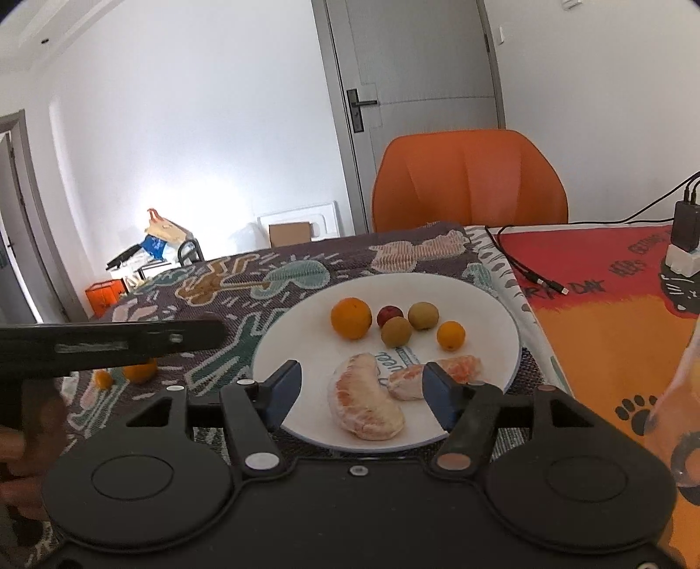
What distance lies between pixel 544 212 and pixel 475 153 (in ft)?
0.73

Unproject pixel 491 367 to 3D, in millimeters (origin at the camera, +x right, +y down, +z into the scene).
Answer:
(92, 54, 209)

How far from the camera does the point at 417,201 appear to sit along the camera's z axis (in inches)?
28.87

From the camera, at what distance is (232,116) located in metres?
1.52

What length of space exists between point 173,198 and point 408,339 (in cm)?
202.2

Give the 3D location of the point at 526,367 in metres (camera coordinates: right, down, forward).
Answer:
(0.128, 0.061, 0.223)

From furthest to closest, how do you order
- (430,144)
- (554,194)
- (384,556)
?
(430,144) > (554,194) > (384,556)

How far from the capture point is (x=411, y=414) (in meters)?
0.20

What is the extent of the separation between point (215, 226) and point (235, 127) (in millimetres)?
618

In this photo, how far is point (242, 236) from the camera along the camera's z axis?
1.67 metres

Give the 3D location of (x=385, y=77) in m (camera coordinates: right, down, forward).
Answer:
(0.132, -1.066, 1.395)

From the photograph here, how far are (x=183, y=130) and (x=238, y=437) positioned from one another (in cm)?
205.4

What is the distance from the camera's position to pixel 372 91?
1435 millimetres

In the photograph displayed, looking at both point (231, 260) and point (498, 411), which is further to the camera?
point (231, 260)

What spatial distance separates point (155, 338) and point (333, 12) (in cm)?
181.0

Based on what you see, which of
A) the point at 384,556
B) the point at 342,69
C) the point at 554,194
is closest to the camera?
the point at 384,556

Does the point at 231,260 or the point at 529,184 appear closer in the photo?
the point at 231,260

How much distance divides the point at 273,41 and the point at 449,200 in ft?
4.60

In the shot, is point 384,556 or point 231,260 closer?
point 384,556

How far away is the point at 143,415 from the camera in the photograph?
0.07 m

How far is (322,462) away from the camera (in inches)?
2.26

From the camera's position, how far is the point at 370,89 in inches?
56.36

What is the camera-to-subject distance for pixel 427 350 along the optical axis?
0.882 ft
